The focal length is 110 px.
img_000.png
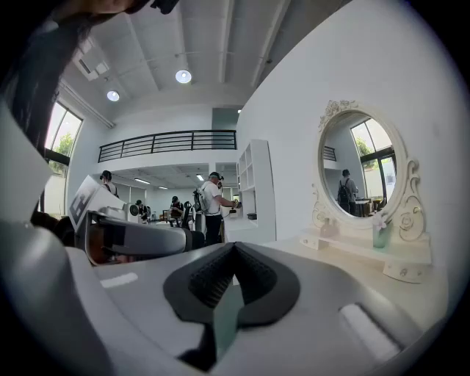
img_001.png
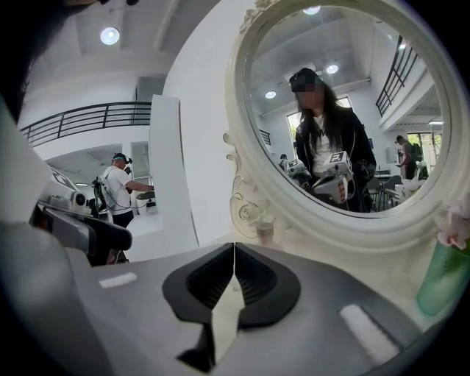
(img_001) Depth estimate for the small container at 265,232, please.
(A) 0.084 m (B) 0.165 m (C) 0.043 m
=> B
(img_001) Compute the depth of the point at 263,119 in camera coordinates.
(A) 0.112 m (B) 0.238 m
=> B
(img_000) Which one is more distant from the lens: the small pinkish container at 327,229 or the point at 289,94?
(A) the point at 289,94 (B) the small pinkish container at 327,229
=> A
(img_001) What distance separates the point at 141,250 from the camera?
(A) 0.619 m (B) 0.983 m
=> A
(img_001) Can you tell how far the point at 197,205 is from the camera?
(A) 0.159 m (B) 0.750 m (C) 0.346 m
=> B
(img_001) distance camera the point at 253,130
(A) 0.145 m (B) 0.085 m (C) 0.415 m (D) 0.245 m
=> D
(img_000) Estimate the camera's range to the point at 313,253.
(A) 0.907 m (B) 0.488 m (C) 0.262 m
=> B
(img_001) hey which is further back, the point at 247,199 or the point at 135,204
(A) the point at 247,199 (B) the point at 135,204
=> B
